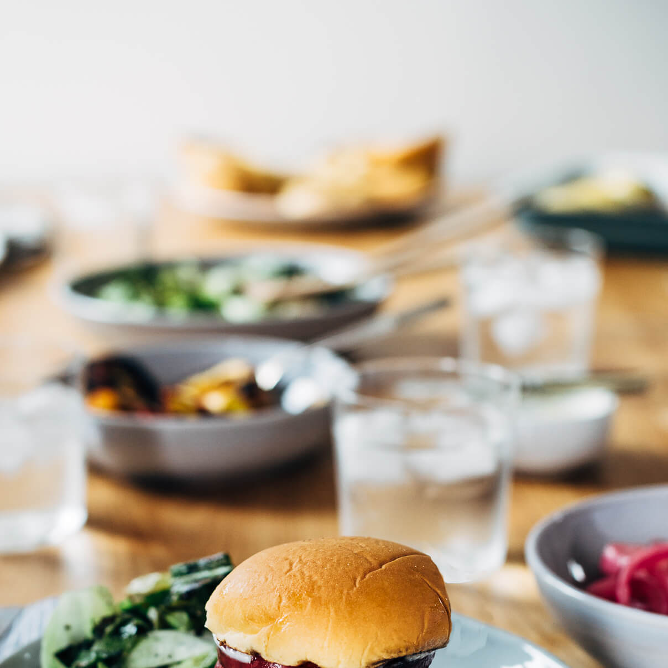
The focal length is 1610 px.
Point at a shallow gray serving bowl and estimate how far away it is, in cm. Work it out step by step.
Location: (203, 323)
Edges: (71, 313), (389, 288)
Apparent size = √((389 - 71)² + (313 - 288)²) = 319 px
True size ≈ 25.6 cm
Depth = focal length × true size / apparent size = 1610 × 25.6 / 319 = 129.2 cm
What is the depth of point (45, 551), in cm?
93.9
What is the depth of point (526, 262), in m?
1.196
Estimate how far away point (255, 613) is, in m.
0.617
